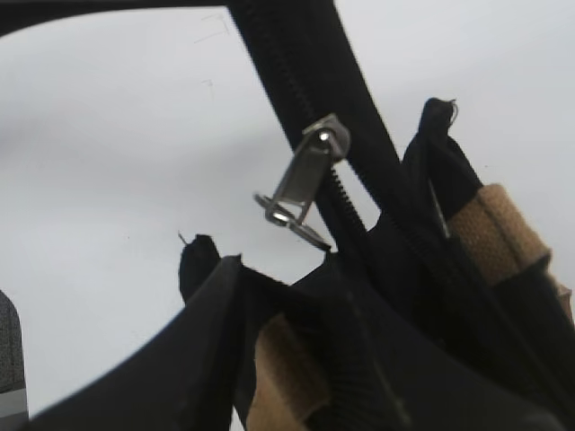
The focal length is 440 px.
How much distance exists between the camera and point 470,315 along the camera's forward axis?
0.407 ft

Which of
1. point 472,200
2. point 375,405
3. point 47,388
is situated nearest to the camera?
point 375,405

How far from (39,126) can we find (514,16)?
0.427 m

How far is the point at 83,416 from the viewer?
5.6cm

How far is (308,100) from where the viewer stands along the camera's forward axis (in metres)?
0.098

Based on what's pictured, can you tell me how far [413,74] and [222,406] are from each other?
0.343 meters

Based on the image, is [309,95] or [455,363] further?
[309,95]

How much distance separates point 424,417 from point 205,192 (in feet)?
1.006

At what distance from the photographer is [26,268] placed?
34.0 cm

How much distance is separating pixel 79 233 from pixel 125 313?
0.257 feet

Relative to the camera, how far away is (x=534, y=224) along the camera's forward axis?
0.308 metres

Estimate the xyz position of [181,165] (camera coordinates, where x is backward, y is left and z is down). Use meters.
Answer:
(-0.362, 0.089, -0.027)

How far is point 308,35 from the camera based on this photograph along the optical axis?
0.096 m

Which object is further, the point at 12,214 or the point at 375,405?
the point at 12,214

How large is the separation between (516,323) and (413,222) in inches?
1.69

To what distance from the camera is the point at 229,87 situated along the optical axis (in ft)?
1.274

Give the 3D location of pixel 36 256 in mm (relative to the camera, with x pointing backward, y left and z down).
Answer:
(-343, 195, 44)

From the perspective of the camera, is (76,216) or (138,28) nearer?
(76,216)

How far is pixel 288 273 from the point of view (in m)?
0.313

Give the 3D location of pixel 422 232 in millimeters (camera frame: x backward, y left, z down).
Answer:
(-120, -36, 9)

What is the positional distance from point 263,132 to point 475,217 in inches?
9.84

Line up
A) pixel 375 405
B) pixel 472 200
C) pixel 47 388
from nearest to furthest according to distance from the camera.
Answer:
pixel 375 405 < pixel 472 200 < pixel 47 388

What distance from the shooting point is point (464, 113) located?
0.351 m
